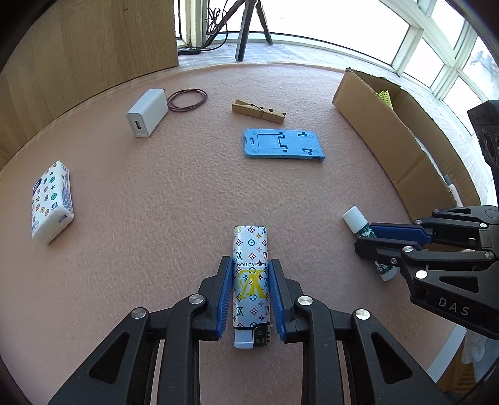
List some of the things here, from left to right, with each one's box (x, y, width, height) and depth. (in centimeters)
- white power adapter: [126, 89, 42, 49], 15.1 cm
- wooden clothespin: [232, 99, 54, 25], 18.9 cm
- white green tube: [342, 206, 58, 75], 13.8 cm

